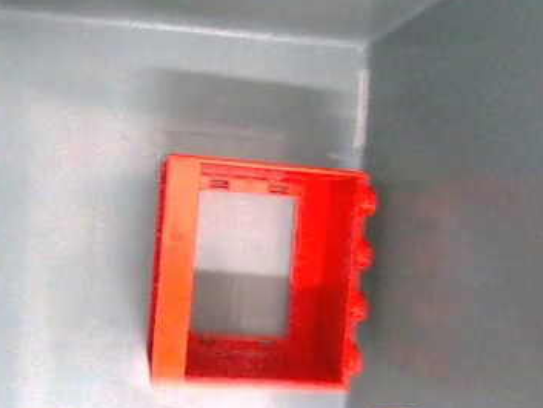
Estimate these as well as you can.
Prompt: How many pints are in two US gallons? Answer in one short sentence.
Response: Two US gallons contain 16 US pints.

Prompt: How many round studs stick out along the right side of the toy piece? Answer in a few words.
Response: Four studs

Prompt: At what distance from the camera does the red frame lego at x=174, y=294 appear (centimetres)?
Response: Approximately 16.6 cm.

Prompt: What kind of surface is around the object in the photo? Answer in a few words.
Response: Smooth grey bin or box

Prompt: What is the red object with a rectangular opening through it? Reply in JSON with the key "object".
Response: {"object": "toy building block window frame"}

